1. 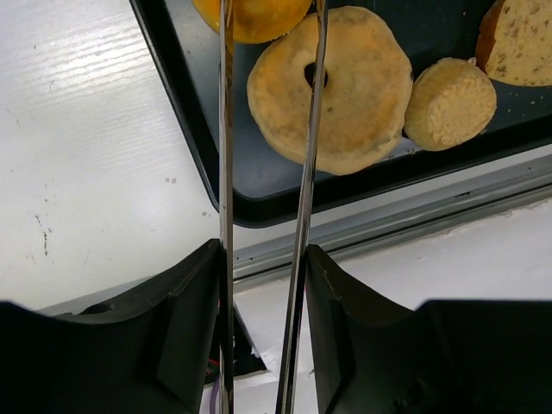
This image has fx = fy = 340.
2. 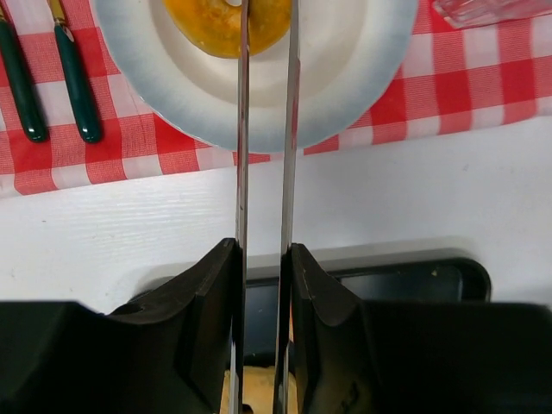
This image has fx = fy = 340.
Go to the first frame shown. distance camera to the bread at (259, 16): 0.20m.
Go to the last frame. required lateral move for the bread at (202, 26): Left.
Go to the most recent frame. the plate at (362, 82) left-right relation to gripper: Right.
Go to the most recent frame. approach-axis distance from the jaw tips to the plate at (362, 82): 0.14m.
